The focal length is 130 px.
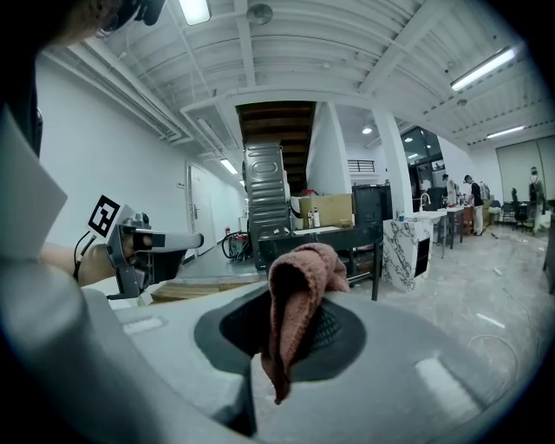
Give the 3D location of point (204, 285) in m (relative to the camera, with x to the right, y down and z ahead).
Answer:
(-1.006, 0.884, 1.483)

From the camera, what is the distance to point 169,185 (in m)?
1.863

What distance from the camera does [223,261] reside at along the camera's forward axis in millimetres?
2199

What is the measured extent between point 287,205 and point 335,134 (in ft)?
4.148

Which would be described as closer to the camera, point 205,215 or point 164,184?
point 164,184

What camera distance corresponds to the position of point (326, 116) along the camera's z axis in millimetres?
1748

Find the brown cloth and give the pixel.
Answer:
(300, 286)

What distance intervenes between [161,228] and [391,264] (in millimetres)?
3273

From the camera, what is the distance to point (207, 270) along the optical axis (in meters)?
1.829

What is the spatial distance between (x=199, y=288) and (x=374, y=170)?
18.253 ft

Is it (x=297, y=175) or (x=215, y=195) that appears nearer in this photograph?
(x=297, y=175)

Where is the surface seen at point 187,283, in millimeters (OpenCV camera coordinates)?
(-1308, 909, 1521)

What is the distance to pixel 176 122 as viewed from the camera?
4.481 feet

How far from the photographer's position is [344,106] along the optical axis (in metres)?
1.942

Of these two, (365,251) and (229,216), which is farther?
(229,216)

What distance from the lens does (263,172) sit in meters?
1.600

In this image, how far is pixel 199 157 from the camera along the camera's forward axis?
2813 mm

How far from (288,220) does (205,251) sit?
2.394 metres
